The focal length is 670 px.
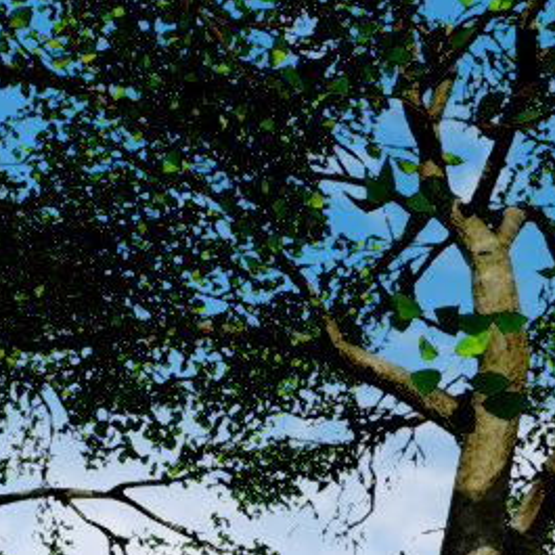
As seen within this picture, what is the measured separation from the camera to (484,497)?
7018 millimetres

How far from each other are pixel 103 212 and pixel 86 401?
3014 mm

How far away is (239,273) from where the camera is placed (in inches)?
342

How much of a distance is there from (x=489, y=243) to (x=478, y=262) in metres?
0.39

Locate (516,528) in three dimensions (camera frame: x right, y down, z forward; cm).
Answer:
(280, 294, 721)

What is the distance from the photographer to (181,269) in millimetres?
9226

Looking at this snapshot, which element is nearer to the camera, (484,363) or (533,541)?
(533,541)

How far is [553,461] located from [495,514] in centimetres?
148

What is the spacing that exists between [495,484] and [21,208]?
680 centimetres

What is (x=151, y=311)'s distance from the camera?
9508mm

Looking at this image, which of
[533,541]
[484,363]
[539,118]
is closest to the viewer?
[539,118]

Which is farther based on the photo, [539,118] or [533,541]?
[533,541]

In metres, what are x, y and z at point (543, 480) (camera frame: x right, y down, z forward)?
(3.29, 2.51, 7.71)

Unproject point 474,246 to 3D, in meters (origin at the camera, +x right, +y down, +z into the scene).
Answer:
(2.95, -0.37, 10.06)

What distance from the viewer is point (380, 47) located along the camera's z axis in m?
5.89

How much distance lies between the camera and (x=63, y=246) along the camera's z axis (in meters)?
14.3

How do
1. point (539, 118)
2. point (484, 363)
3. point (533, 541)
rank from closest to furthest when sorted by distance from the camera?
point (539, 118) < point (533, 541) < point (484, 363)

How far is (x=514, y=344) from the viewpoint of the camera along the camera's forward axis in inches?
333

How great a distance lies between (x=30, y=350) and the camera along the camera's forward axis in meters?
14.4

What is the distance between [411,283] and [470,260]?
7871 millimetres

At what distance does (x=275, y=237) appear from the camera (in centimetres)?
572

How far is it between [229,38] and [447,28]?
1118 centimetres
